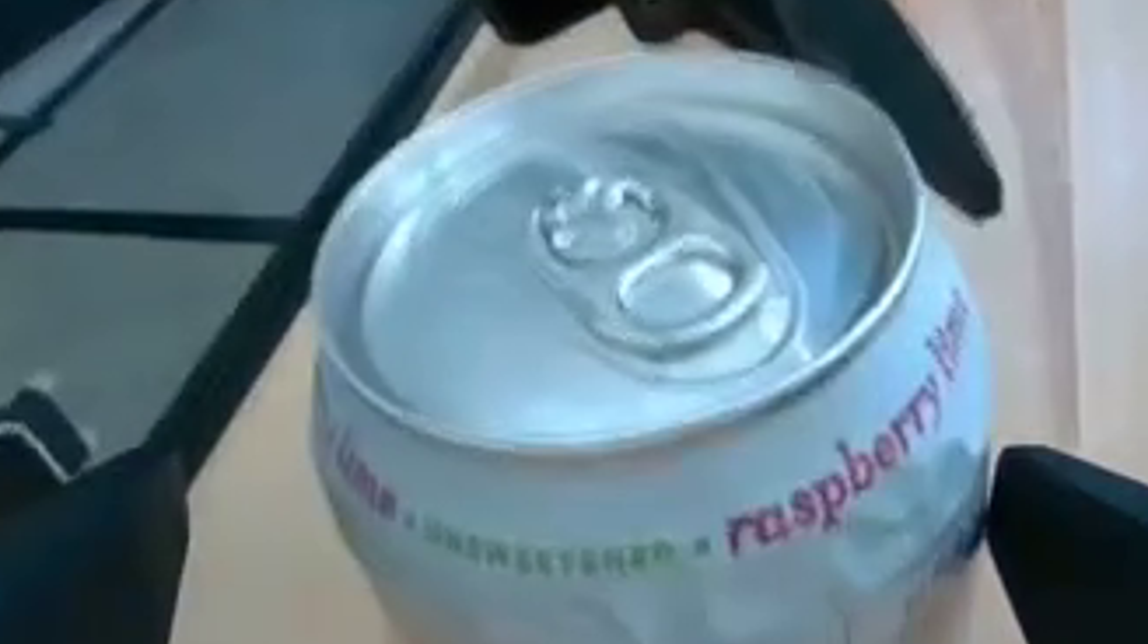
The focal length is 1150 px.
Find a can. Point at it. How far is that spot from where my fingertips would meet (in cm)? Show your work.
Where the fingertips would meet: at (617, 514), depth ≈ 10.9 cm
Can: at (638, 467), depth ≈ 8.9 cm
Forward = object depth − fingertip depth = 8.9 − 10.9 = -2.0 cm
Right of the fingertips ≈ 0.0 cm
Down from the fingertips ≈ -0.7 cm
Distance = √(forward² + right² + down²) = √((-2.0)² + 0.0² + (-0.7)²) = 2.1 cm
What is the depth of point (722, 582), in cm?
9.1
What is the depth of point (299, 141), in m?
1.915
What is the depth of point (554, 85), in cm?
12.0
